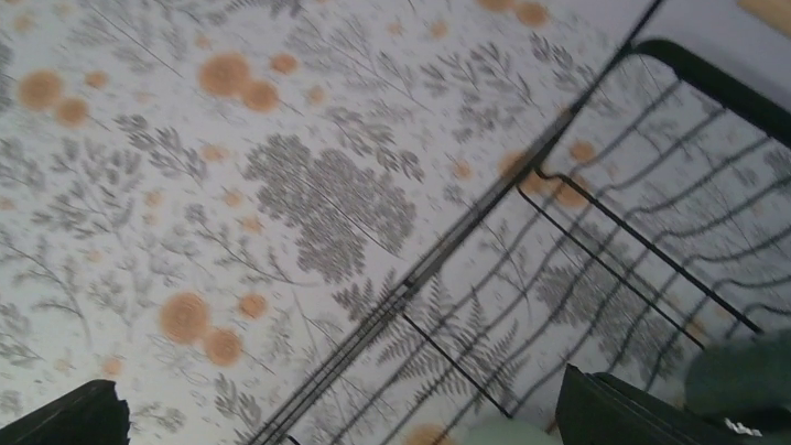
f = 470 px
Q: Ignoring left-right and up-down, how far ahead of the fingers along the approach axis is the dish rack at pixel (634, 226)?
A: 28.7 cm
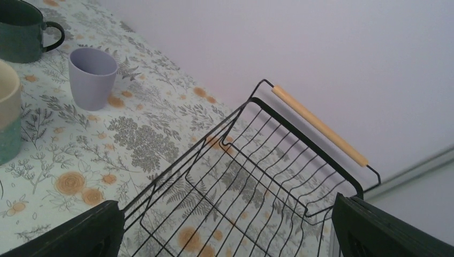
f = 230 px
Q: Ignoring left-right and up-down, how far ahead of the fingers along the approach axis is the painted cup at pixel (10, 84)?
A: 20.9 cm
